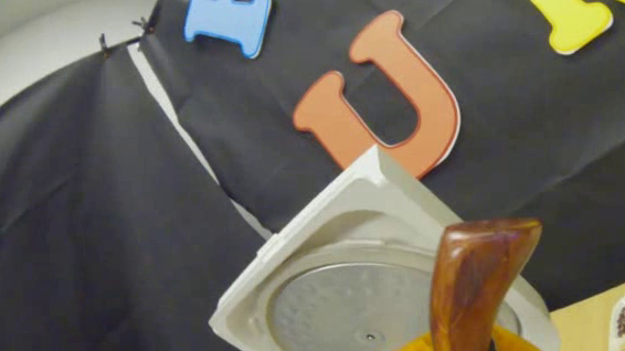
> i need the depth for pixel (234,205)
Use a full sentence.
The photo places pixel (234,205) at a depth of 80.1 cm.
> i need the depth for pixel (612,194)
Use a full sentence.
The photo places pixel (612,194) at a depth of 40.9 cm.
> i need the depth for pixel (304,84)
Use a full sentence.
The photo places pixel (304,84) at a depth of 65.7 cm.
> i need the depth for pixel (265,70)
Use a full sentence.
The photo places pixel (265,70) at a depth of 69.2 cm.
> i need the depth for pixel (210,24)
Use a full sentence.
The photo places pixel (210,24) at a depth of 74.1 cm.
> i need the depth for pixel (512,13)
Use a full sentence.
The photo places pixel (512,13) at a depth of 42.6 cm.
